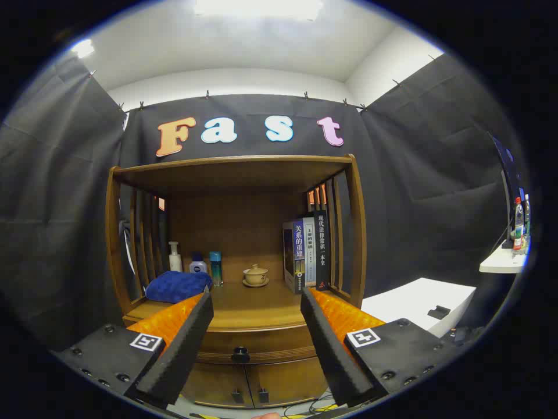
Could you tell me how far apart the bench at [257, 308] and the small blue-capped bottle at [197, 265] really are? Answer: about 318 millimeters
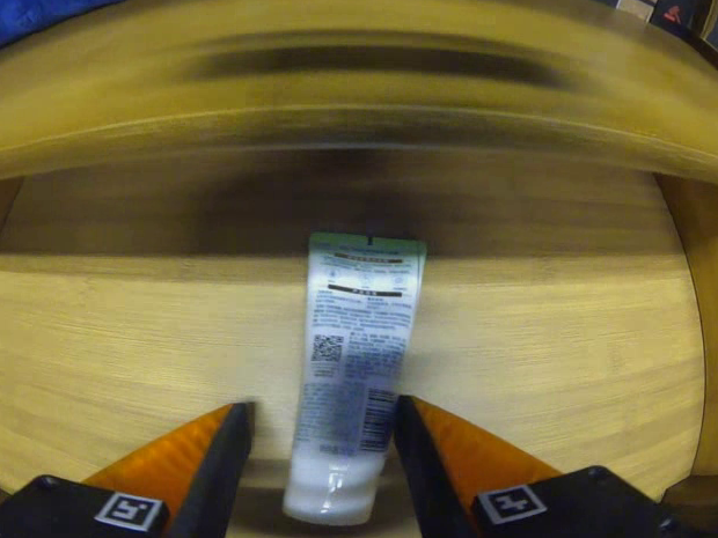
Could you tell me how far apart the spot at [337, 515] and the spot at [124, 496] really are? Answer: about 97 millimeters
